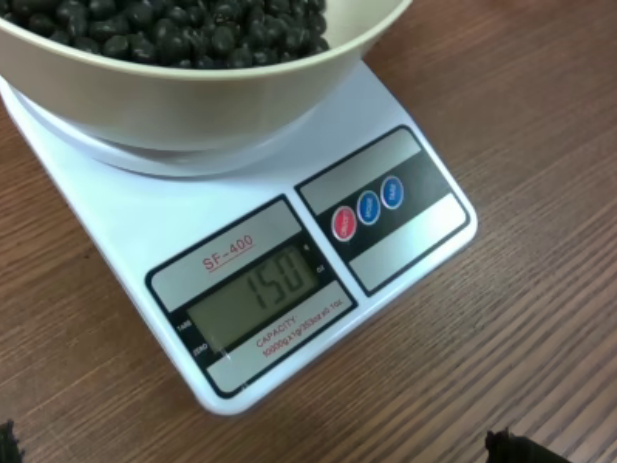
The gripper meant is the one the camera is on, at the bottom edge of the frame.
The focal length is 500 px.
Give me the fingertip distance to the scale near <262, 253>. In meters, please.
0.115 meters away.
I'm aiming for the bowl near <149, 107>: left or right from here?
My answer: left.
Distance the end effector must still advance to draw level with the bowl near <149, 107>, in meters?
Something like 0.072 meters.
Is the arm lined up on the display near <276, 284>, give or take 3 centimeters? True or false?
True
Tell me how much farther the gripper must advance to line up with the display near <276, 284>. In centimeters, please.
10.8 centimeters from the fingertips.
